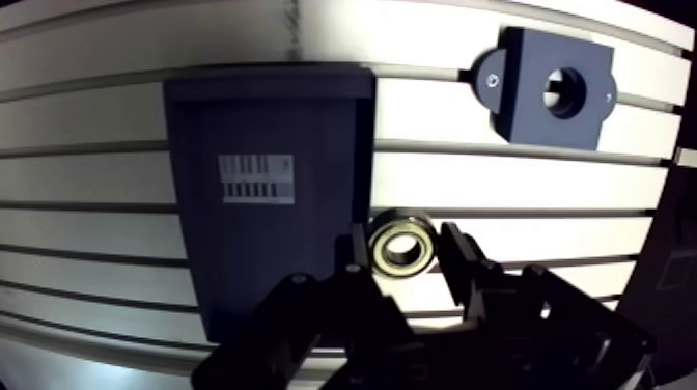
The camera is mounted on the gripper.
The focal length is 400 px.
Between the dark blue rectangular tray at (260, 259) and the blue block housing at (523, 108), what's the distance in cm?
around 21 centimeters
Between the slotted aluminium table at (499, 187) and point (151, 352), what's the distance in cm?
around 36 centimeters
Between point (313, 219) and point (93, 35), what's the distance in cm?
around 21 centimeters
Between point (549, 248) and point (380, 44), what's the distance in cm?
around 22 centimeters
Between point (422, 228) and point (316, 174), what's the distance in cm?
around 11 centimeters
